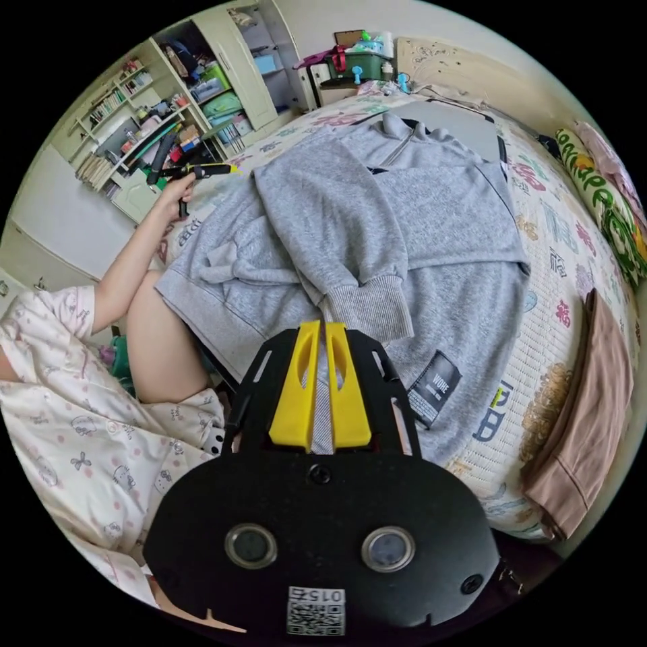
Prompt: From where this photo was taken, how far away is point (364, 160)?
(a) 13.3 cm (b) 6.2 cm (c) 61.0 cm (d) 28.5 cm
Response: (d) 28.5 cm

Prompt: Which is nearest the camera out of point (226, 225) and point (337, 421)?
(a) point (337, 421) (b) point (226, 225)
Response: (a) point (337, 421)

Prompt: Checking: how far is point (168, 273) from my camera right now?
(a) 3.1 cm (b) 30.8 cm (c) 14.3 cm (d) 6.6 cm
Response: (b) 30.8 cm

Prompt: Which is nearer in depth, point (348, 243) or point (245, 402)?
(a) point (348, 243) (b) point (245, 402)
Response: (b) point (245, 402)

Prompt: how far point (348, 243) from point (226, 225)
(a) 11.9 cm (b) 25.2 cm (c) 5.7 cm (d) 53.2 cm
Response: (b) 25.2 cm

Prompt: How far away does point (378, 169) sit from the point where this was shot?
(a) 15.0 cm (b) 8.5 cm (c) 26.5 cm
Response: (c) 26.5 cm

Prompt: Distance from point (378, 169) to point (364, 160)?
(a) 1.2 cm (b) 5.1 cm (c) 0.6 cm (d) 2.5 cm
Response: (b) 5.1 cm

